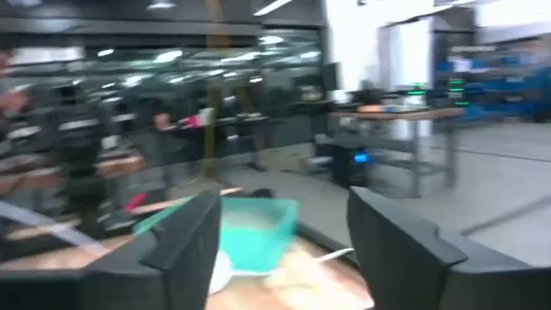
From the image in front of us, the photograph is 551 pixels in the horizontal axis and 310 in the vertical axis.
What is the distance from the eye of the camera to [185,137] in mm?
4552

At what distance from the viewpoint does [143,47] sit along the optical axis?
4.43 m

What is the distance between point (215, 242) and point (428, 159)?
4.17 meters

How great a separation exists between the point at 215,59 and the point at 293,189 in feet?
7.58

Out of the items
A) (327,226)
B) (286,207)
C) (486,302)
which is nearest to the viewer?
(486,302)

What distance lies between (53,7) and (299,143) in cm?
388.8

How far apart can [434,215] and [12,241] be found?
9.714ft

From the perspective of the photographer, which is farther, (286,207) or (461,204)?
(461,204)

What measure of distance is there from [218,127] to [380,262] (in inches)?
188.87

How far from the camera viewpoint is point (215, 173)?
4689 mm

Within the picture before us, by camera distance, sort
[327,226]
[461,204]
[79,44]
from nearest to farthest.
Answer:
[327,226] < [461,204] < [79,44]

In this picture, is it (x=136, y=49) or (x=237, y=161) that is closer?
(x=136, y=49)

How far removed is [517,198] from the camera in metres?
3.07

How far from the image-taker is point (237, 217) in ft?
2.32

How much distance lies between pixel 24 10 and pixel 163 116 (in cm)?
210.4

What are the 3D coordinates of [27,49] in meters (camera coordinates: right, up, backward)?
(-3.149, 1.339, -3.924)

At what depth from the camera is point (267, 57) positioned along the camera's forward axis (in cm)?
505.4

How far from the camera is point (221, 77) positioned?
484.4cm

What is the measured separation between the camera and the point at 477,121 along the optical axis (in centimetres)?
530.7

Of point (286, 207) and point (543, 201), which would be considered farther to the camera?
point (543, 201)

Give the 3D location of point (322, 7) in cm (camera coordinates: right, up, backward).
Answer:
(75.0, 237.8, -523.7)

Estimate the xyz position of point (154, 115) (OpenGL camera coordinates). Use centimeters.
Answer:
(-170.6, 55.7, -449.8)

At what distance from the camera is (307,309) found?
42.6 centimetres
